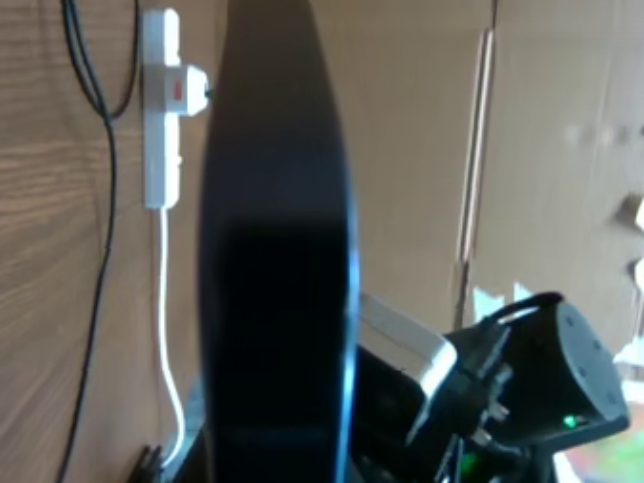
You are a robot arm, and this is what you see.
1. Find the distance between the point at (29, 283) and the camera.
around 40.1 cm
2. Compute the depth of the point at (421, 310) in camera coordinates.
around 111.9 cm
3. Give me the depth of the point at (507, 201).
around 107.4 cm
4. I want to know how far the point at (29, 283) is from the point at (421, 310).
around 81.2 cm
